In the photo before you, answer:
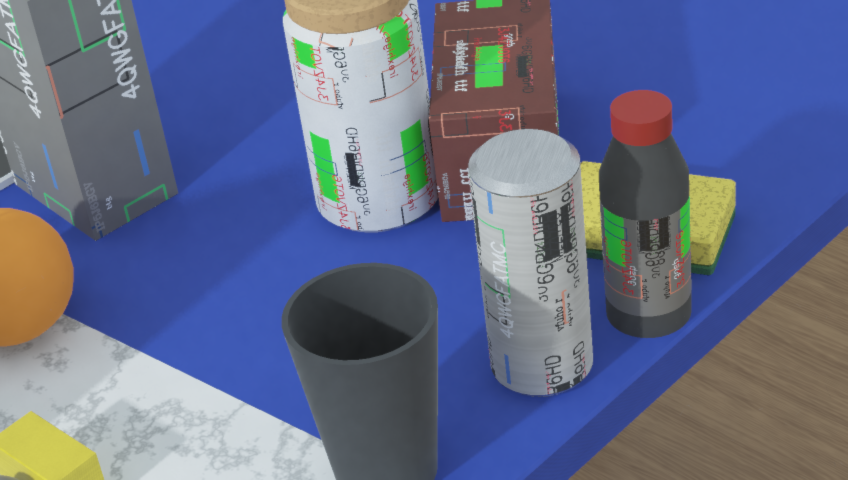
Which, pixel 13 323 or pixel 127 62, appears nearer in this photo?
pixel 13 323

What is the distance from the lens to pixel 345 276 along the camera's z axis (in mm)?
803

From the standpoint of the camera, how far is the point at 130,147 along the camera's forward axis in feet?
3.297

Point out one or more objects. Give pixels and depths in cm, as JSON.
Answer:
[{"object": "cup", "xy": [375, 394], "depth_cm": 76.1}, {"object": "bottle", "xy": [645, 219], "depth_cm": 84.6}]

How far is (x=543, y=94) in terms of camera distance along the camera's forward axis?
3.142 ft

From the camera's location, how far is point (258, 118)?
3.622 feet

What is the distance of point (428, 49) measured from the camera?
114.9 cm

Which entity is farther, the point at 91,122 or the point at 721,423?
the point at 721,423

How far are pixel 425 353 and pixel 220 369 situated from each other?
0.183 meters

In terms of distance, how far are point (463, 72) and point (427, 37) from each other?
183 mm

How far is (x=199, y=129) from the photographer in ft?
3.614

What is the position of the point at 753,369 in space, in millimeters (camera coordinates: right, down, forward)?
(366, 144, 1890)

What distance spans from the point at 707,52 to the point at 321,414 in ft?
1.468

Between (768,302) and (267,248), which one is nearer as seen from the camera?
(267,248)

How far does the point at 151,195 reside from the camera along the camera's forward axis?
103.1cm

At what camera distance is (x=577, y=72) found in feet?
3.629

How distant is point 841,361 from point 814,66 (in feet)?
2.845

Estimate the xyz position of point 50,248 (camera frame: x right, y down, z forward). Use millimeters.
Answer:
(-202, 5, 920)
